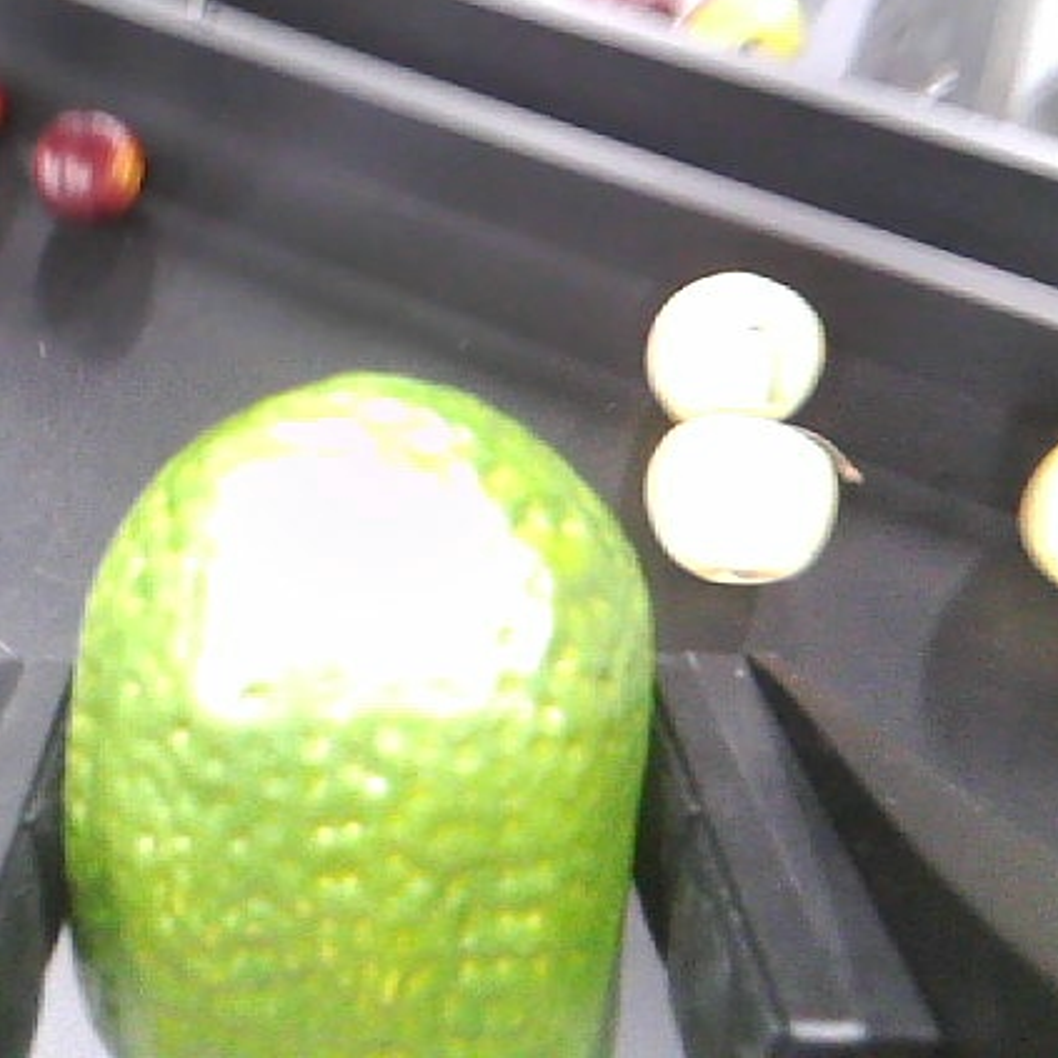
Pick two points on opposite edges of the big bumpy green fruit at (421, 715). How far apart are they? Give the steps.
True size ≈ 5.1 cm
Endpoints: (71, 715), (646, 715)
Size in the image = 646 - 71 = 575 px
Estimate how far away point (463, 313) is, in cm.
71.2
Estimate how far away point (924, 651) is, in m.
0.588
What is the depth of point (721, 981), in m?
0.091
